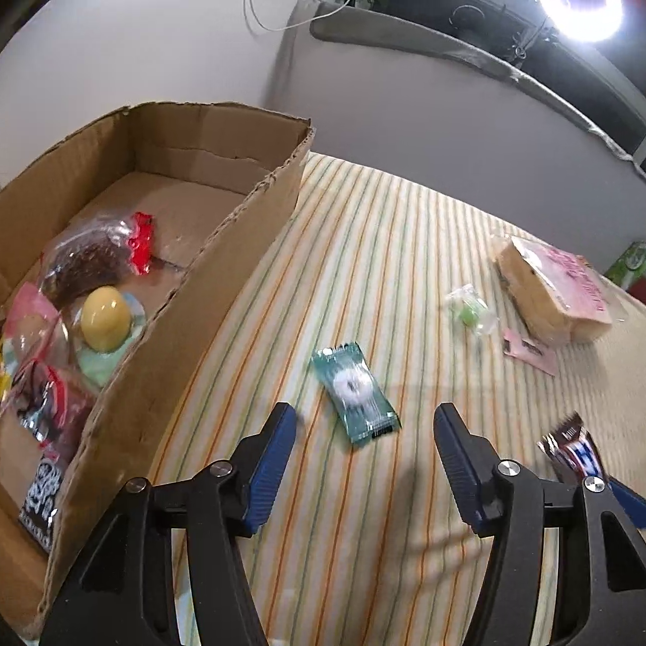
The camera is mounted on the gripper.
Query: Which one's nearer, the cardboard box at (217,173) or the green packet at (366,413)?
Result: The green packet.
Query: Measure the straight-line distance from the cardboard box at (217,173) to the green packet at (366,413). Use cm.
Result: Approx. 18.4 centimetres.
